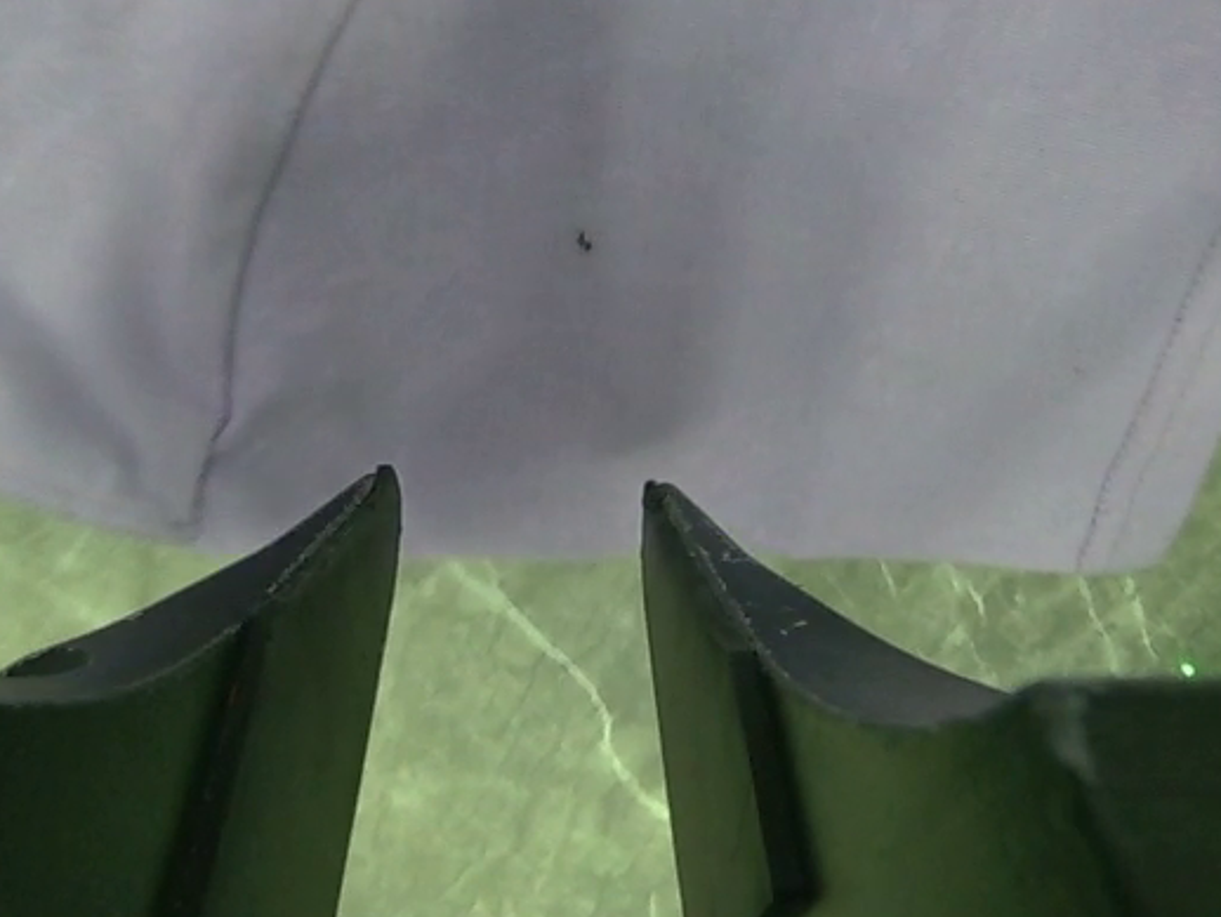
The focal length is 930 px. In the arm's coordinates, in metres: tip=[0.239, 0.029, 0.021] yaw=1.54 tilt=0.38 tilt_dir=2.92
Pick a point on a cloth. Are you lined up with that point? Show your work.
Cloth: pixel (837, 177)
Going straight down, the gripper lands at: (515, 442)
Offset right in the image: about 0.052 m
Offset up in the image: about 0.048 m
Image right, in the arm's axes = (cos(yaw), sin(yaw)) = (cos(1.54), sin(1.54)) = (0.031, 1.000)
Image up, in the arm's axes = (-sin(yaw), cos(yaw)) = (-1.000, 0.031)
Move = offset right * image right + offset up * image up = 0.052 * (0.031, 1.000) + 0.048 * (-1.000, 0.031) = (-0.046, 0.053) m
Goal = tip + move = (0.239, 0.029) + (-0.046, 0.053) = (0.193, 0.082) m
Distance to move = sqrt((-0.046)^2 + 0.053^2) = 0.070 m
Lined up (within 0.02 m)? 0.070 >= 0.02, so no
